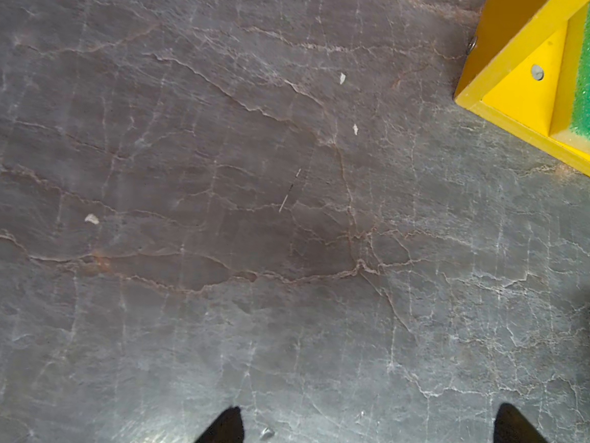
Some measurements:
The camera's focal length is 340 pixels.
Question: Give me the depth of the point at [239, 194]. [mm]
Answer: 190

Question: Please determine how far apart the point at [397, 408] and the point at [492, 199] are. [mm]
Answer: 127

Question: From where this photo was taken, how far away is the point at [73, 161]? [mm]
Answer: 190

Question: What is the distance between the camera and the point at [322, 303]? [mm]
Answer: 182

